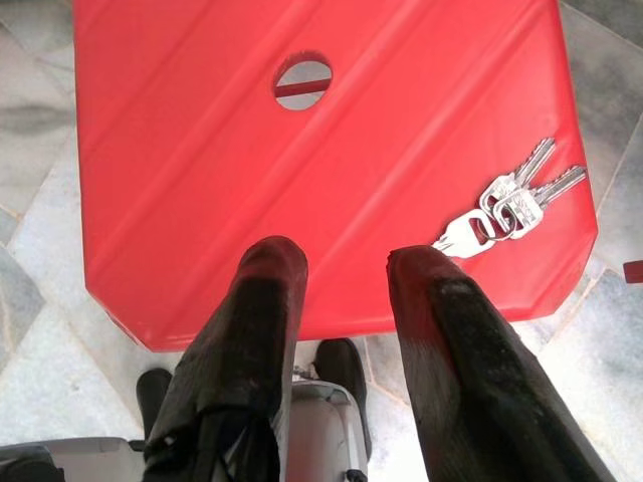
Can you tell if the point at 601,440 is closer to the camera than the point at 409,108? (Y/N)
N
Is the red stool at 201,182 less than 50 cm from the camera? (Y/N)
Y
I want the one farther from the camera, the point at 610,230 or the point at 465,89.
the point at 610,230
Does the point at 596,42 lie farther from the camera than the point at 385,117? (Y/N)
Y
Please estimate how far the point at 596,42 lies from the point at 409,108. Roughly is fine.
62 cm
